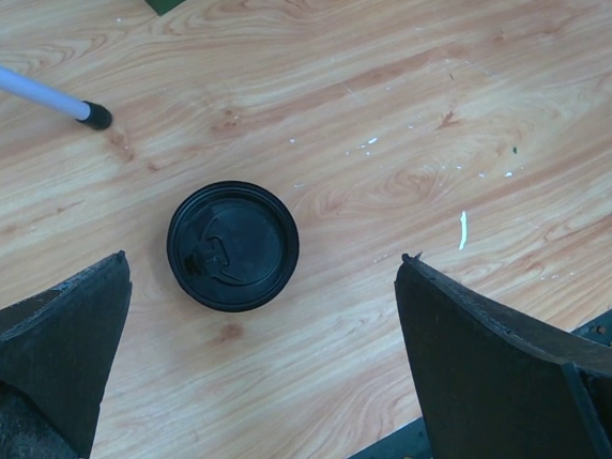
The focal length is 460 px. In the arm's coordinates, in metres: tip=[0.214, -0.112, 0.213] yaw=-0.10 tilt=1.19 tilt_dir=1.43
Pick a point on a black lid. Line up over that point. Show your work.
Black lid: at (231, 233)
Going straight down, the gripper lands at: (237, 312)
Gap right in the picture: about -0.006 m
Gap up in the picture: about 0.057 m
Picture right, in the arm's axes = (cos(yaw), sin(yaw)) = (cos(-0.10), sin(-0.10)) = (0.995, -0.100)
Picture up, in the arm's axes = (-sin(yaw), cos(yaw)) = (0.100, 0.995)
Move = gap right * picture right + gap up * picture up = -0.006 * (0.995, -0.100) + 0.057 * (0.100, 0.995) = (0.000, 0.057) m
Goal = tip + move = (0.214, -0.112) + (0.000, 0.057) = (0.214, -0.055) m
Distance to move = sqrt(0.000^2 + 0.057^2) = 0.057 m
Lined up before moving (within 0.02 m)? 0.057 >= 0.02, so no
